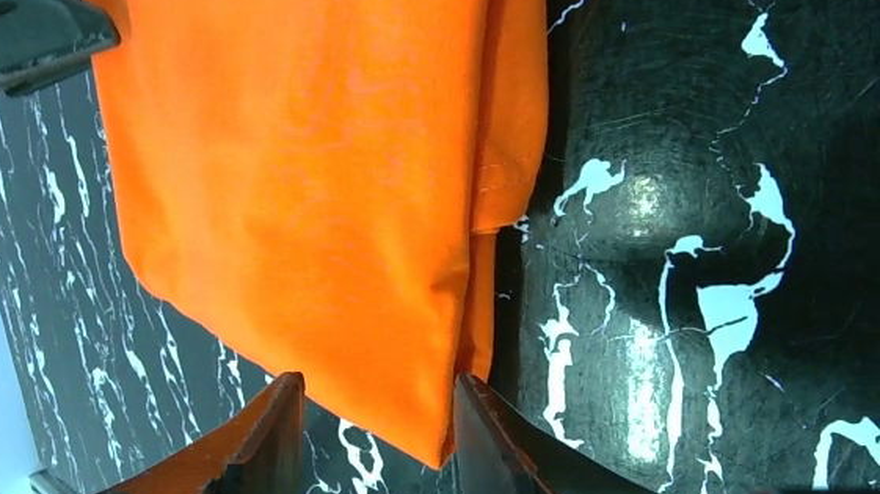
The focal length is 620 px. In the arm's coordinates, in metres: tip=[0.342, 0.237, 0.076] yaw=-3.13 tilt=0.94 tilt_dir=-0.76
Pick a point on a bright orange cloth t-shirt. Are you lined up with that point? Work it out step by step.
Bright orange cloth t-shirt: at (323, 105)
Spot straight below the gripper: (522, 330)
Gap right in the picture ≈ -0.046 m
Gap up in the picture ≈ 0.068 m
Picture right, in the arm's axes = (cos(yaw), sin(yaw)) = (cos(-3.13), sin(-3.13)) = (-1.000, -0.012)
Picture up, in the arm's axes = (-sin(yaw), cos(yaw)) = (0.012, -1.000)
Move = gap right × picture right + gap up × picture up = -0.046 × (-1.000, -0.012) + 0.068 × (0.012, -1.000) = (0.047, -0.067) m
Target = tip + move = (0.342, 0.237) + (0.047, -0.067) = (0.389, 0.170) m
Distance to move = √(0.047² + (-0.067)²) = 0.082 m
Lined up (within 0.02 m)? 0.082 ≥ 0.02, so no
